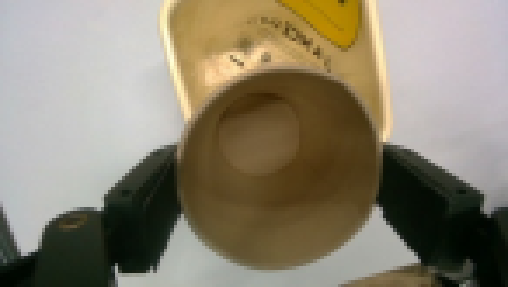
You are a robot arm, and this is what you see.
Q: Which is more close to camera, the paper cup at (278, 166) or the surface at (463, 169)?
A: paper cup at (278, 166)
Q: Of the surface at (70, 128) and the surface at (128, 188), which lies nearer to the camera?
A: surface at (128, 188)
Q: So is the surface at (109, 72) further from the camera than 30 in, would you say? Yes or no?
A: No.
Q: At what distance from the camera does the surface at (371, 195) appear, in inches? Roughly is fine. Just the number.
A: 3
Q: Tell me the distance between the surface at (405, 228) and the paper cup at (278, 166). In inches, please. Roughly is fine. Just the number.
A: 4
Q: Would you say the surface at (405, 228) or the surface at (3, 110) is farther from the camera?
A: surface at (3, 110)
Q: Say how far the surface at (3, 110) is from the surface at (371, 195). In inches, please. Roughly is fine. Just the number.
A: 16
